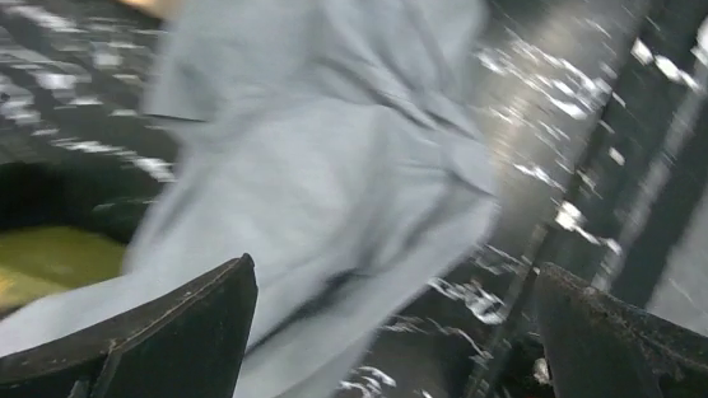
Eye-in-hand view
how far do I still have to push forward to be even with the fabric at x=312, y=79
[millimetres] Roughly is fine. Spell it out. Two hundred twenty-nine millimetres
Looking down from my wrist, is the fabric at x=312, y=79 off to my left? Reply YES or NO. YES
